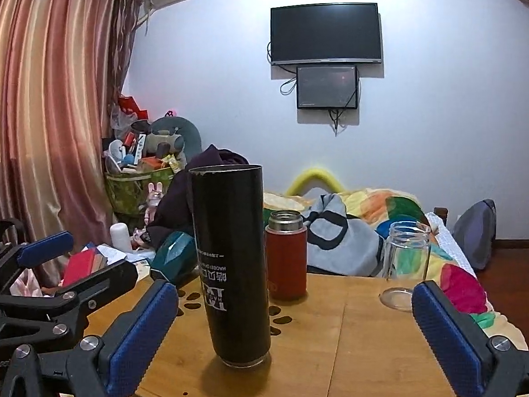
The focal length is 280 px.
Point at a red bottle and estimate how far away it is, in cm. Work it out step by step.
Pixel: (284, 230)
Edge pixels: (286, 210), (286, 300)
Apparent size = 300 - 210 = 90 px
True size ≈ 13.2 cm
Distance = focal length × true size / apparent size = 280 × 13.2 / 90 = 41.1 cm
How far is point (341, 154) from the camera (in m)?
1.83
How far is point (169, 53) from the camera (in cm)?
187.1
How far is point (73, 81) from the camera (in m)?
1.35
